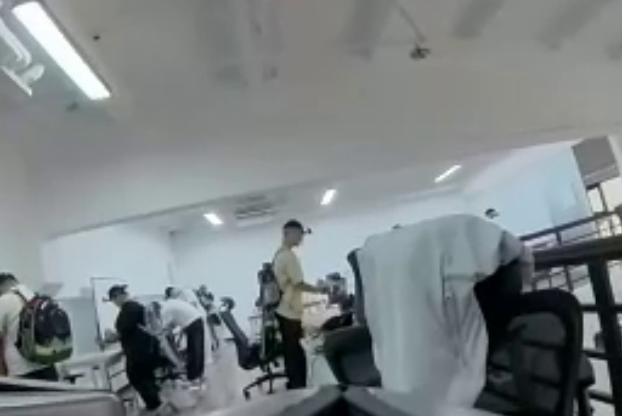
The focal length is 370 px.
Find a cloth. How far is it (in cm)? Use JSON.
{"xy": [421, 271], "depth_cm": 55.5}
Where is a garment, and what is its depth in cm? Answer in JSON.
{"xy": [15, 305], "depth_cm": 221.5}
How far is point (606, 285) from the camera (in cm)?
113.0
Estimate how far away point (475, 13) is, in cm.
396.7
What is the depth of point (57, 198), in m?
3.725
